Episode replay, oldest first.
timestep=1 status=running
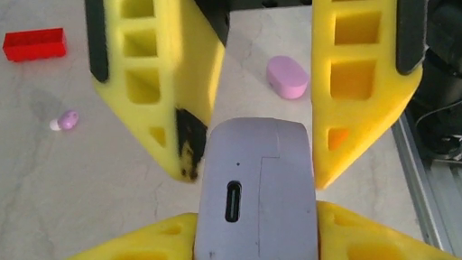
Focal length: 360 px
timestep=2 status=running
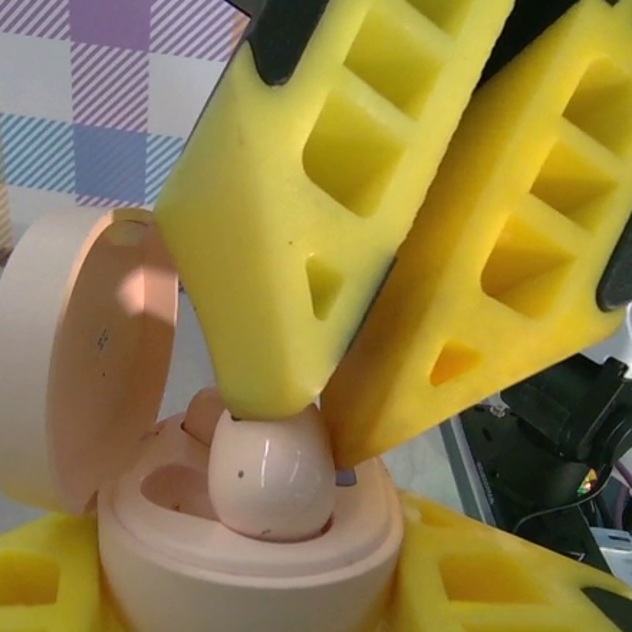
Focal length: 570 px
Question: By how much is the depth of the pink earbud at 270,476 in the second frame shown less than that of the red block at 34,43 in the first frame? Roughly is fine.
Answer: 35 cm.

